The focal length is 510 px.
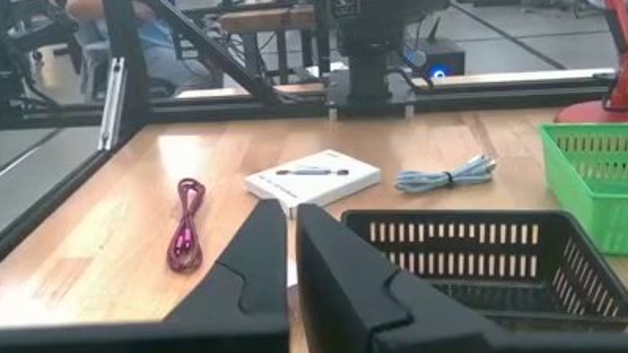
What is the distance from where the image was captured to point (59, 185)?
57.7cm

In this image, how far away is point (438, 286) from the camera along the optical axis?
0.386 meters

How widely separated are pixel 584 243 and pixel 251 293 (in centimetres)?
32.5

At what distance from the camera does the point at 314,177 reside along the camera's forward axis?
1.763ft

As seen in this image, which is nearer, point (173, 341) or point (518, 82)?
point (173, 341)

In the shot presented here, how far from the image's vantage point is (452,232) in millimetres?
392

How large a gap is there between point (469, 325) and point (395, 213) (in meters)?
0.326

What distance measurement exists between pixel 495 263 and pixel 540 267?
2.9 cm

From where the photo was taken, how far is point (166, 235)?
47.2cm

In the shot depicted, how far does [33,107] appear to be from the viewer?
816 millimetres

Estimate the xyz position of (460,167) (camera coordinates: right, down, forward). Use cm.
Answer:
(14.7, -1.0, 54.3)

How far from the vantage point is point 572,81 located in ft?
2.583

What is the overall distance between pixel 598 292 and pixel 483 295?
7.9 centimetres

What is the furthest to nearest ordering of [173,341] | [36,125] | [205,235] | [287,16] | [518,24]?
[518,24] → [287,16] → [36,125] → [205,235] → [173,341]

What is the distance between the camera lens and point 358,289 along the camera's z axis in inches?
2.83

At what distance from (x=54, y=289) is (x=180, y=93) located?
1.776 ft

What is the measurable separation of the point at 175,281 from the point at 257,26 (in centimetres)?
168.8

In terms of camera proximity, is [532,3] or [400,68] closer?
[400,68]

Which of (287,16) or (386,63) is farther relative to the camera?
(287,16)

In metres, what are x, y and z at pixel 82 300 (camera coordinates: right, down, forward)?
(-0.182, 0.097, 0.388)

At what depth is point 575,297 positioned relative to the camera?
1.123 feet

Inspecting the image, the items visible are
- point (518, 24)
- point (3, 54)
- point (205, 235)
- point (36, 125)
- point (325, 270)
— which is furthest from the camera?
point (518, 24)

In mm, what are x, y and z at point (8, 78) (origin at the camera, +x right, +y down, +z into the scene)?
(-488, -157, 759)
